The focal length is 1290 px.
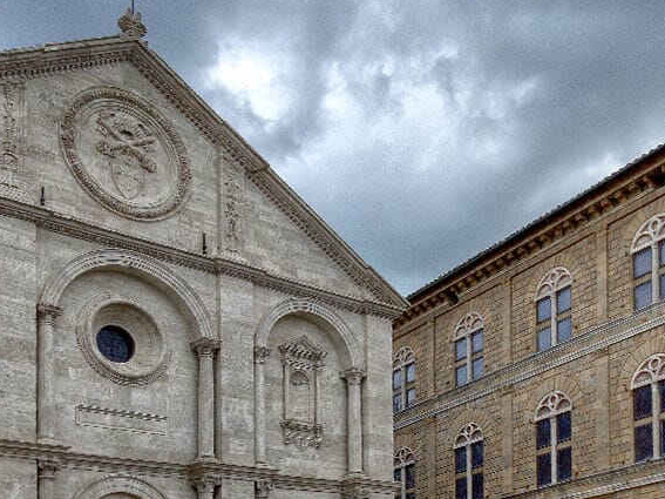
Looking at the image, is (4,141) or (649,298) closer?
(4,141)

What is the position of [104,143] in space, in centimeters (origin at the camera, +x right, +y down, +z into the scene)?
(-515, -239, 2932)

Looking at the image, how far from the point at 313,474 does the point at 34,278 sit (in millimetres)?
8677

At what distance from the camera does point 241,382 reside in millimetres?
29990

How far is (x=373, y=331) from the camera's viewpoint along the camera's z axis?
33560 mm

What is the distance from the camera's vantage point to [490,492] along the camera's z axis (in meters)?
42.9

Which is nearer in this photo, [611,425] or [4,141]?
[4,141]

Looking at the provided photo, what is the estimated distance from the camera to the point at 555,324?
40.8 m

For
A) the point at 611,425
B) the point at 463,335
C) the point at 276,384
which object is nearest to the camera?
the point at 276,384

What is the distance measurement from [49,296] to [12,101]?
4.27m

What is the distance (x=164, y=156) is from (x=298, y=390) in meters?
6.58

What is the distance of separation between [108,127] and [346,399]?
9088 mm

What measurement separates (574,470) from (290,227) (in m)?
12.6

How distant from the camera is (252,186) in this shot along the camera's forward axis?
32.0 m

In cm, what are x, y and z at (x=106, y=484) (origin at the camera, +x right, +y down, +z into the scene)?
(-480, 497, 2721)

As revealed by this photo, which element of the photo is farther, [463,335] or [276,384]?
[463,335]

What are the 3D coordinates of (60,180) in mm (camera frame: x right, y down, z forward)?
(-5927, -1504, 28195)

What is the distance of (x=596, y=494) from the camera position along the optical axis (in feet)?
122

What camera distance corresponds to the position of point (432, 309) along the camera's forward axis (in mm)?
48531

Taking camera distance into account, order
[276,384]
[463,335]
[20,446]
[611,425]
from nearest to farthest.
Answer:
[20,446], [276,384], [611,425], [463,335]

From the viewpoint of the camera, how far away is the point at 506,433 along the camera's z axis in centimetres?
4243

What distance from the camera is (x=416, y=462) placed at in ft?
158

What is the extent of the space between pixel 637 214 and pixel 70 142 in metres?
17.3
